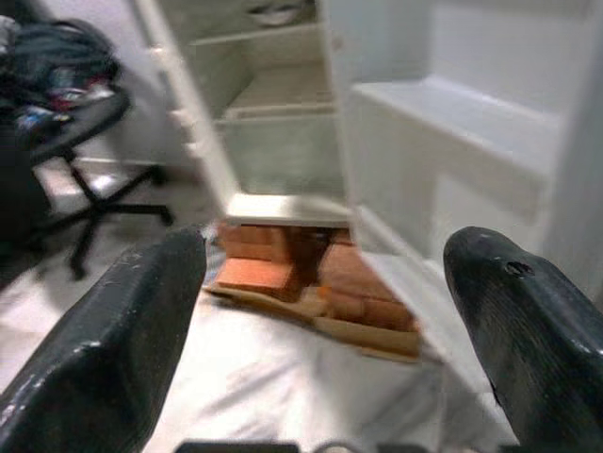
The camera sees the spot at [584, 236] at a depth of 310 mm.
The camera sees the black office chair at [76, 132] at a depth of 1064 mm.
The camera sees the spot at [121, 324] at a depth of 60 mm.
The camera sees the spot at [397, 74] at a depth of 482 mm.
